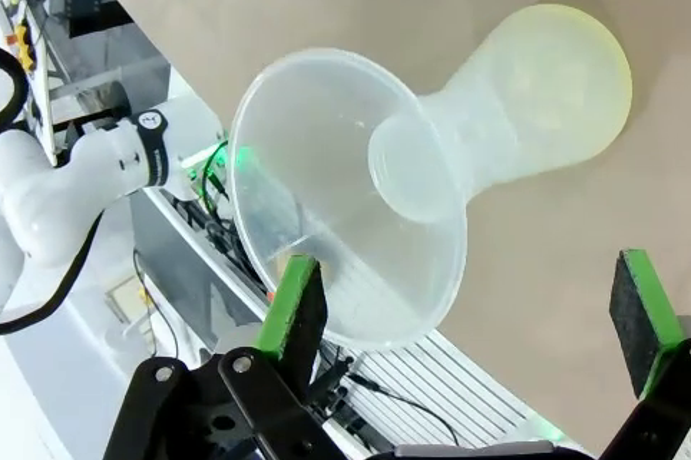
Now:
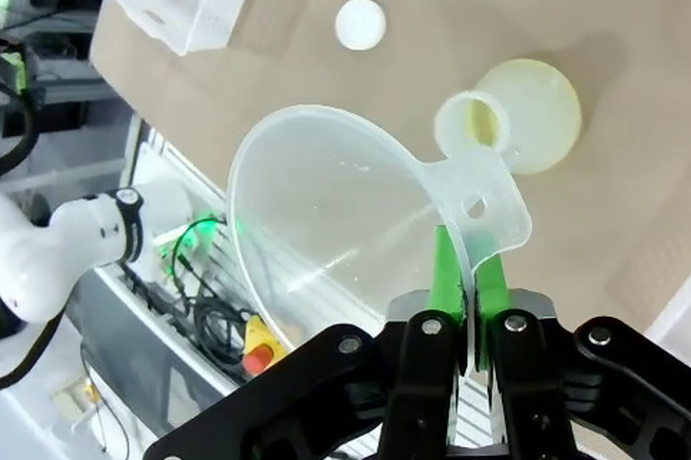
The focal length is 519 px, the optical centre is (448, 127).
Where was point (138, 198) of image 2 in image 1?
[161, 121]
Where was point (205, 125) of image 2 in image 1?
[206, 55]
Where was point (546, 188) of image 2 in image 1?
[587, 180]
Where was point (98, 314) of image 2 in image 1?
[145, 224]
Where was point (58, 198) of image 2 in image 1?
[134, 85]
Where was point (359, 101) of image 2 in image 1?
[354, 39]
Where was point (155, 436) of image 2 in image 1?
[203, 343]
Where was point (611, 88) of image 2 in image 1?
[681, 56]
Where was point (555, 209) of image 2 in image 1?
[590, 208]
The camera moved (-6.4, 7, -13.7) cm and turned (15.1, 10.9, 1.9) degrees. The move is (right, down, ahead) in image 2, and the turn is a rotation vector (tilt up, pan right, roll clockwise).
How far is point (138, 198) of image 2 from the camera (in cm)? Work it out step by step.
Same point in image 1: (161, 121)
Lens distortion: too large to triangulate
Estimated depth ≈ 74.2 cm
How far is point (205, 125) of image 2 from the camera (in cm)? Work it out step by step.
Same point in image 1: (206, 55)
Lens distortion: too large to triangulate
Estimated depth ≈ 62.8 cm
